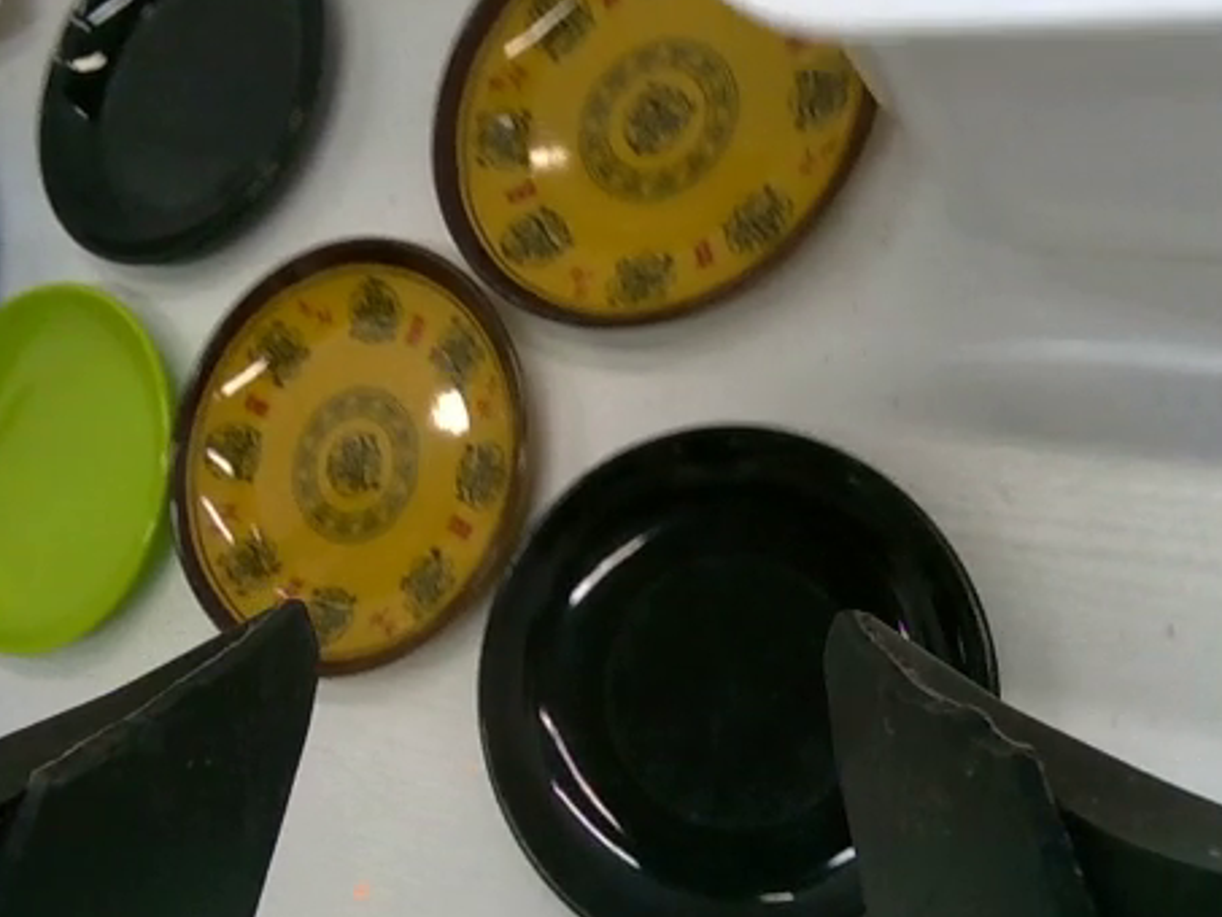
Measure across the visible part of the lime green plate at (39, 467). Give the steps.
Actual size: about 14.7 cm
Edge pixels: (24, 650), (56, 288)
Apparent size = sqrt((56 - 24)^2 + (650 - 288)^2) = 363 px
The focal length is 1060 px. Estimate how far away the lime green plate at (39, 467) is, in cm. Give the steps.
Depth = focal length * actual size / apparent size = 1060 * 14.7 / 363 = 42.9 cm
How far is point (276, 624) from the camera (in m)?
0.134
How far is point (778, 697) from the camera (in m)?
0.297
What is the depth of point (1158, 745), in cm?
25.9
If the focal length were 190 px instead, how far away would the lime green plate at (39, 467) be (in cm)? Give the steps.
Depth = focal length * actual size / apparent size = 190 * 14.7 / 363 = 7.7 cm
